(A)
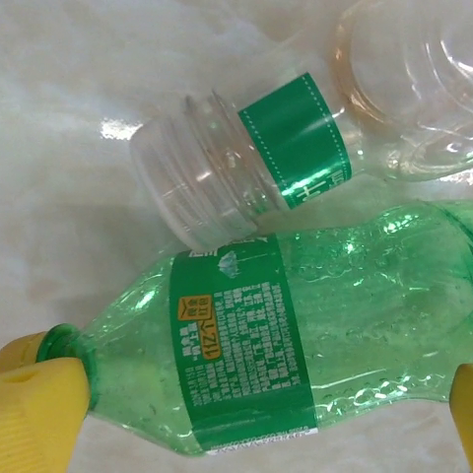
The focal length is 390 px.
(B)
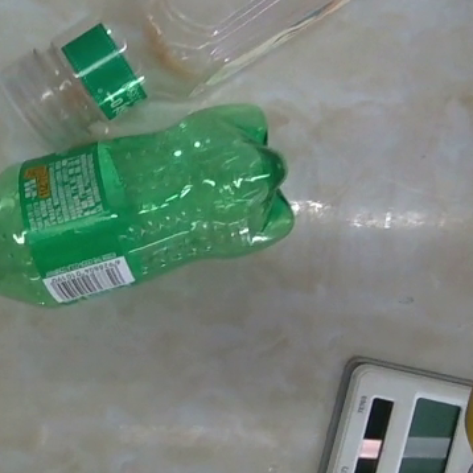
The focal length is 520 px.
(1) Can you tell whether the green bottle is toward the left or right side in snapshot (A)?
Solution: right
